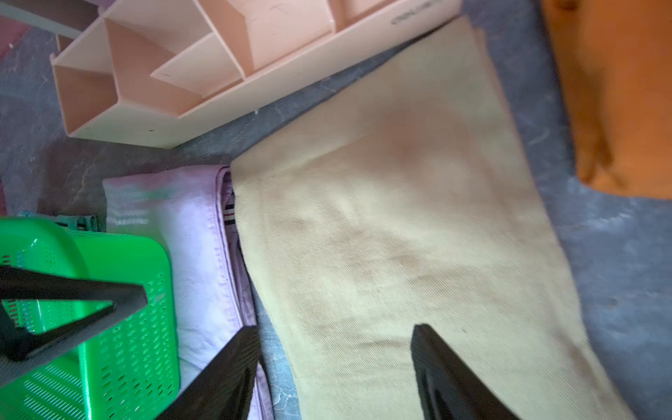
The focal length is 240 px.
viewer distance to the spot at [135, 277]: 0.243 m.
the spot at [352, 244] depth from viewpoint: 0.186 m.
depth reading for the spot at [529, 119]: 0.162 m.
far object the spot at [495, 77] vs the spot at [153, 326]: The spot at [153, 326].
